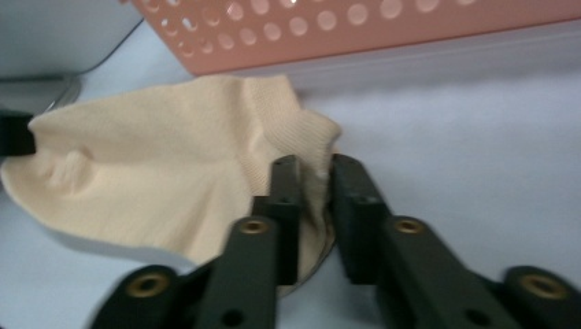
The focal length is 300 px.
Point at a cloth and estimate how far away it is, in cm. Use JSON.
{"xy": [145, 172], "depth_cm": 14.8}
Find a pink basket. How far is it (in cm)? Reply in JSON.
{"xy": [222, 34], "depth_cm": 16.5}
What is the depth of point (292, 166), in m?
0.09
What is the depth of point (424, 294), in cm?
5.1
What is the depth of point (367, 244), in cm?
7.2
